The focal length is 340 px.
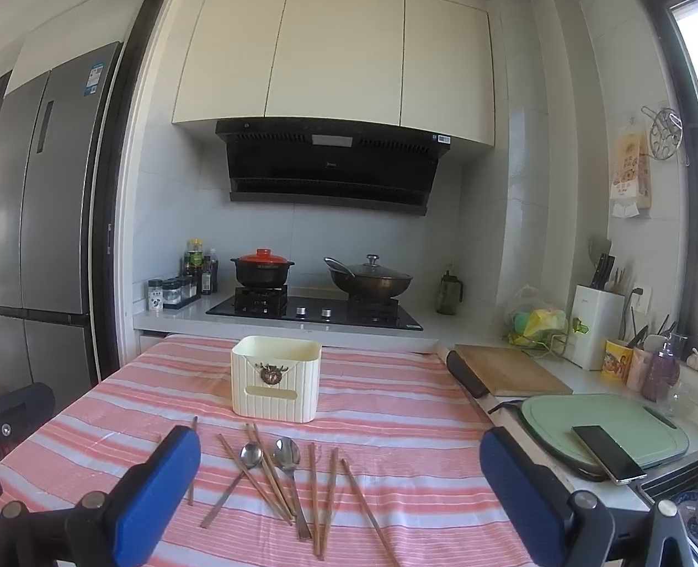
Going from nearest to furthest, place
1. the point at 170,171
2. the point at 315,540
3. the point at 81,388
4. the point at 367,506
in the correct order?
the point at 315,540 < the point at 367,506 < the point at 81,388 < the point at 170,171

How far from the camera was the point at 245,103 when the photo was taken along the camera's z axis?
111.1cm

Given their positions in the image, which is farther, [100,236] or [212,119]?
[212,119]

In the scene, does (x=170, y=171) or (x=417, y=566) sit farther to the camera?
(x=170, y=171)

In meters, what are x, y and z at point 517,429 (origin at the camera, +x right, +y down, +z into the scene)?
(0.299, 0.245, 0.500)

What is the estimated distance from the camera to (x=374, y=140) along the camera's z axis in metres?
1.208

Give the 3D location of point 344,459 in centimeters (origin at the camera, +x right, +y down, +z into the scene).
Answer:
(-0.7, 27.4, 47.9)

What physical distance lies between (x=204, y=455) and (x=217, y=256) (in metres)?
1.238

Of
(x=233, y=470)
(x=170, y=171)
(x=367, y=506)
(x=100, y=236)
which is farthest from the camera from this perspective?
(x=170, y=171)

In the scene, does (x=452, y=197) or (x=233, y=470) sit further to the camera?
(x=452, y=197)

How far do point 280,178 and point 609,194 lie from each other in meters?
1.296

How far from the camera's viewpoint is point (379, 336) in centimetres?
103.1

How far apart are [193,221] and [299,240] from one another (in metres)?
0.520

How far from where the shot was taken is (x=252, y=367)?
56.5cm

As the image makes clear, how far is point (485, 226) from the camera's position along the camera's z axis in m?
1.255

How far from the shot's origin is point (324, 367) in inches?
33.78

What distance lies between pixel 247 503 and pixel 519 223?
1.166 m

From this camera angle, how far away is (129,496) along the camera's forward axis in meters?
0.061

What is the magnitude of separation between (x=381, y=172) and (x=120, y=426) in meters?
1.286

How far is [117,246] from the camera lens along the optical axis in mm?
888

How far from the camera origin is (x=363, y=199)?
1.463 metres

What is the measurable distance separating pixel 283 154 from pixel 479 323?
40.74 inches

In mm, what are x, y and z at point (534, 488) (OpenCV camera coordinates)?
(52, 54, 69)
